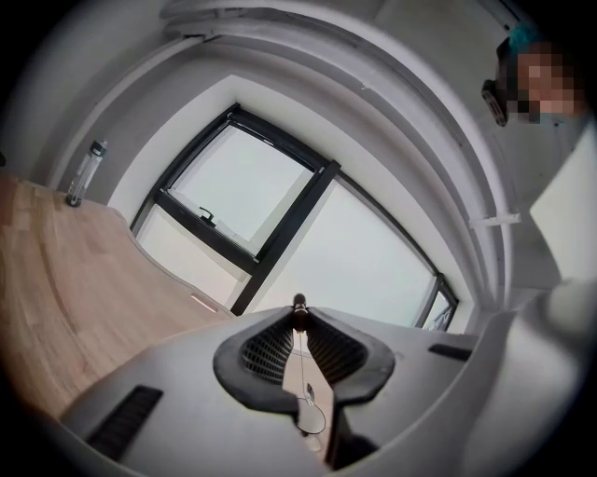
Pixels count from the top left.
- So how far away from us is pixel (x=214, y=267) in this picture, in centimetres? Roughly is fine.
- Roughly 80 centimetres
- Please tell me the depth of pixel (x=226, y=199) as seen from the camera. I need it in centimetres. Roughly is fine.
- Roughly 85 centimetres
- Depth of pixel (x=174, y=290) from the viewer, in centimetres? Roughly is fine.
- Roughly 37 centimetres
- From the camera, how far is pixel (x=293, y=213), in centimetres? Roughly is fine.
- Roughly 83 centimetres
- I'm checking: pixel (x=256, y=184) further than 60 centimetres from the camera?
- Yes
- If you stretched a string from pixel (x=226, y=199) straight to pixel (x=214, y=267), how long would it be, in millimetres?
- Roughly 444 millimetres
